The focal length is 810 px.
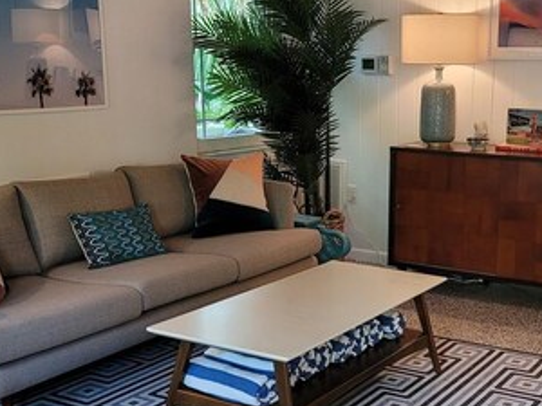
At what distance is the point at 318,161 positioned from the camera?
204 inches

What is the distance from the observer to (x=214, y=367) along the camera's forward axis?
290 cm

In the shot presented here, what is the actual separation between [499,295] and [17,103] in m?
2.79

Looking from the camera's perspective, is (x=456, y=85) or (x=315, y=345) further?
(x=456, y=85)

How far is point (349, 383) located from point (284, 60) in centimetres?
250

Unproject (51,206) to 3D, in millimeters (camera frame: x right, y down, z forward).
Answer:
(-964, 23, 3800)

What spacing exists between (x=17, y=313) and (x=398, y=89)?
2.96 m

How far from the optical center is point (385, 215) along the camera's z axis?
5.38 m

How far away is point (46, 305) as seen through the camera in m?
3.18

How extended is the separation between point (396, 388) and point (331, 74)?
2289mm

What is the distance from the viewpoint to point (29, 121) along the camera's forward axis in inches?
159

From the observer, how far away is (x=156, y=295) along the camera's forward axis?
11.6ft

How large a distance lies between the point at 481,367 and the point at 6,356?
1971 mm

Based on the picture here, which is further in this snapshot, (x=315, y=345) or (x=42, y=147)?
(x=42, y=147)

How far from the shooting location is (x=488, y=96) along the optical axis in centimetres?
486

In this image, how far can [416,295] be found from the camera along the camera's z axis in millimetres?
3305

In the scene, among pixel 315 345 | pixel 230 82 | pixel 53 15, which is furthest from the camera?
pixel 230 82

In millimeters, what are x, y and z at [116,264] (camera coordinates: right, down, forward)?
(-686, 281, 3785)

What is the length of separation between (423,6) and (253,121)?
1.27 meters

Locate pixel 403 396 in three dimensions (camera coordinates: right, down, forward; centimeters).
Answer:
(55, 80, 329)

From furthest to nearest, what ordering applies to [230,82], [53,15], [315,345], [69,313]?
[230,82]
[53,15]
[69,313]
[315,345]

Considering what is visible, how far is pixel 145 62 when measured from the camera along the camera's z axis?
4.63m

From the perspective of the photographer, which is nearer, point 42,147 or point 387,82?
point 42,147
